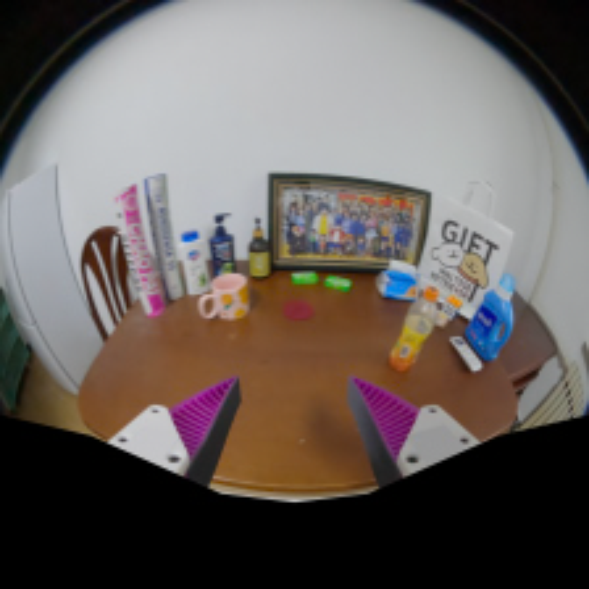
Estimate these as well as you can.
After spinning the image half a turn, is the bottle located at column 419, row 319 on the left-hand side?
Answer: Yes
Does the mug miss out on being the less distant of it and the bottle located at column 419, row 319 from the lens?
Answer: Yes
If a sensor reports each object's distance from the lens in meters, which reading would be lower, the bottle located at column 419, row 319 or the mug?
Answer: The bottle
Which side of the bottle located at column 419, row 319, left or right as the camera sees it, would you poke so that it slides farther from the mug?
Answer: Left
